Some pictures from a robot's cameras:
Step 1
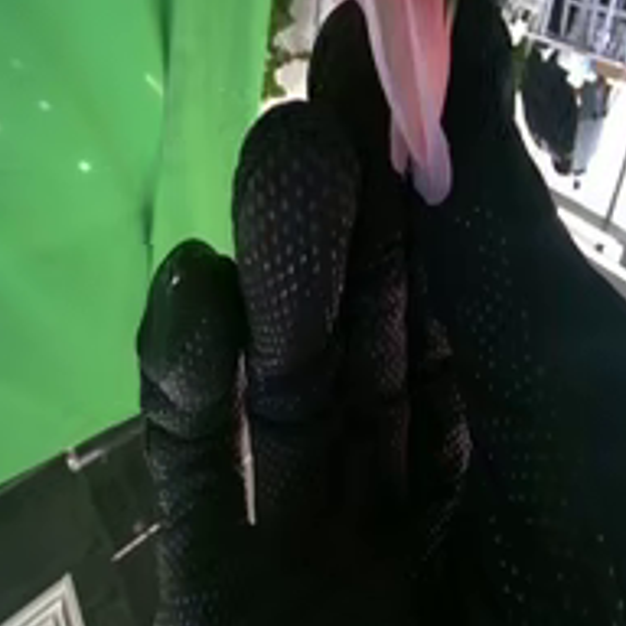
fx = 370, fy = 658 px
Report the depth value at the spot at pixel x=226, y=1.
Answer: about 1.126 m
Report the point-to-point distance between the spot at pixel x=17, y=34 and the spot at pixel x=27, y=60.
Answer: about 0.033 m
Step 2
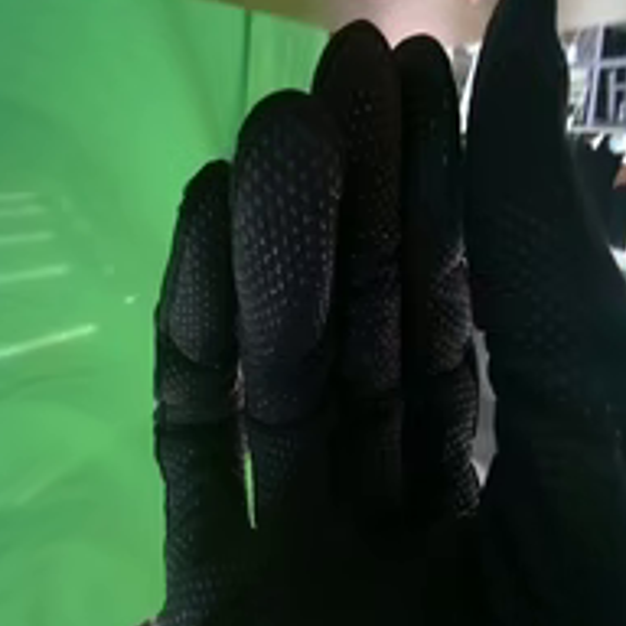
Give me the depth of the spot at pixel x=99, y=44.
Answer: about 0.883 m
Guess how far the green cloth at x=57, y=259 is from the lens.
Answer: about 0.907 m
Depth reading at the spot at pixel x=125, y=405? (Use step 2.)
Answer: about 1.084 m
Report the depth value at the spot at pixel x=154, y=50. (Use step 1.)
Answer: about 1.020 m
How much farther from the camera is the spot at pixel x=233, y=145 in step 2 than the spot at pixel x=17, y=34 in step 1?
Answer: 0.367 m
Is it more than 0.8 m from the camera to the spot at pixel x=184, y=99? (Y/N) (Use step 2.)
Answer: Y
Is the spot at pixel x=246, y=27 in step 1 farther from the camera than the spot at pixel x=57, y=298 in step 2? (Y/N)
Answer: Y
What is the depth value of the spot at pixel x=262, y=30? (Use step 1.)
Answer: about 1.229 m
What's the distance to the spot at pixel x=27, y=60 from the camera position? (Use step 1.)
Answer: about 0.833 m
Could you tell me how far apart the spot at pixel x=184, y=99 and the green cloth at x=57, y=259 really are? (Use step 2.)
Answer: about 0.395 m
